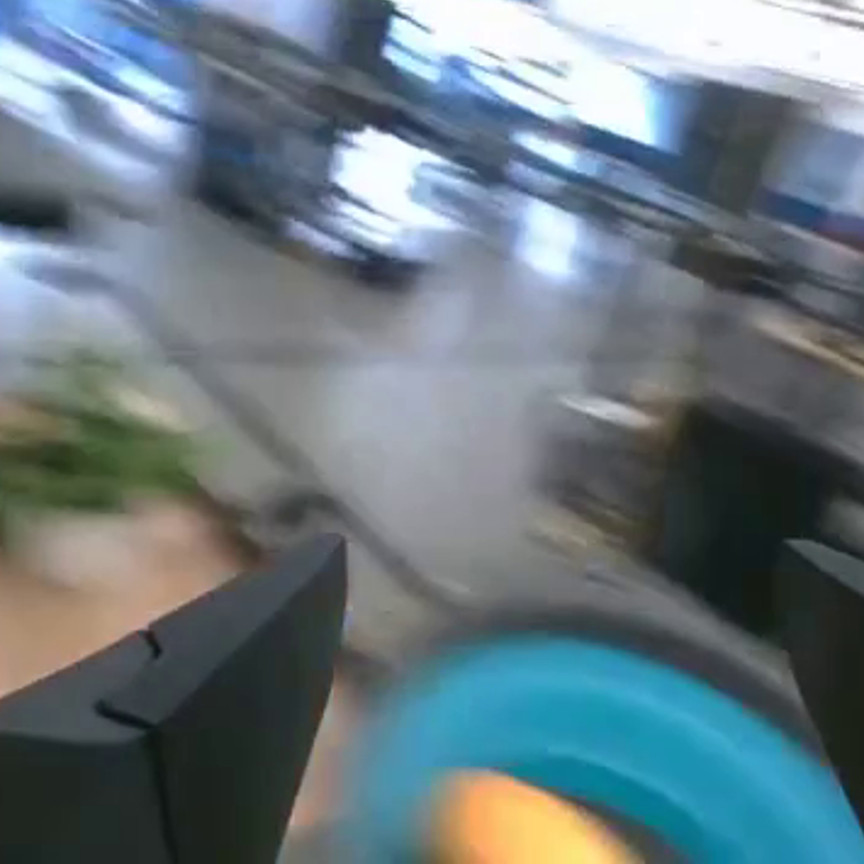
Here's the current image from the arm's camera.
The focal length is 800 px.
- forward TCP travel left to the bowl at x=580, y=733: 14.7cm
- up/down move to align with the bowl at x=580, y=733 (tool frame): down by 15.7cm
